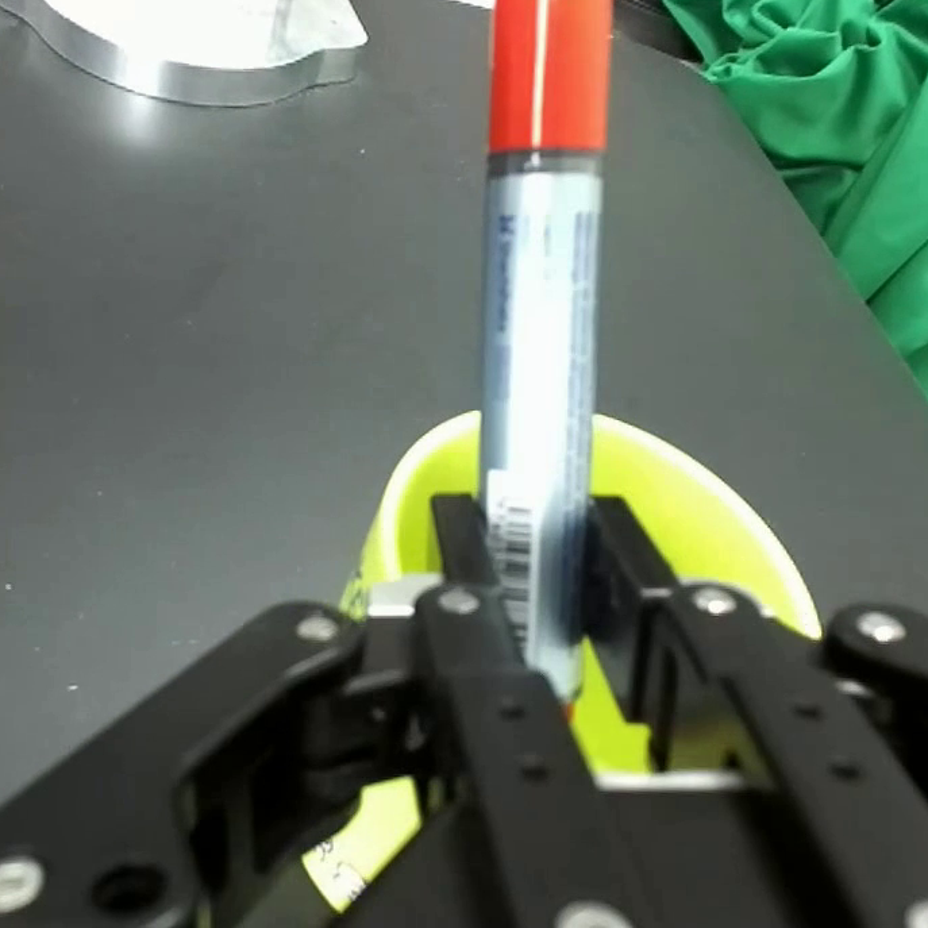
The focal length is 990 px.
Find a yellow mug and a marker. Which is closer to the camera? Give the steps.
Yellow mug: at (708, 531), depth ≈ 20.3 cm
Marker: at (546, 99), depth ≈ 14.8 cm
Compare the depths: 14.8 < 20.3
Answer: marker
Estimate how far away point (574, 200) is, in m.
0.15
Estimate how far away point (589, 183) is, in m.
0.15
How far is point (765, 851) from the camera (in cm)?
8.8
